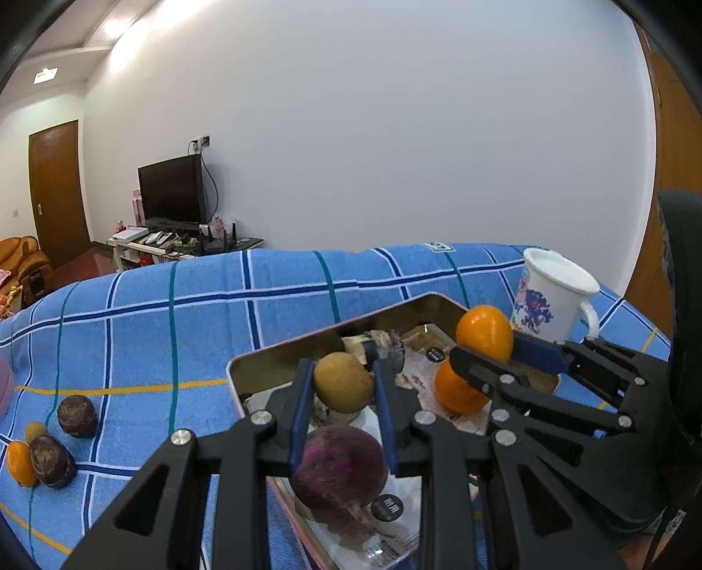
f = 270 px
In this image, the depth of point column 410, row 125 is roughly 943 mm.
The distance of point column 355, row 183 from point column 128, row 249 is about 1799 mm.
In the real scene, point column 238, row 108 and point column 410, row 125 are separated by 972 mm, point to point.
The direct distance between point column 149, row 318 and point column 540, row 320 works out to 385 mm.
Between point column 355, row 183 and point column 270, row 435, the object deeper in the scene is point column 355, row 183.
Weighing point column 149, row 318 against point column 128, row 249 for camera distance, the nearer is point column 149, row 318.
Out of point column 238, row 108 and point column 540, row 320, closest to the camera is point column 540, row 320.
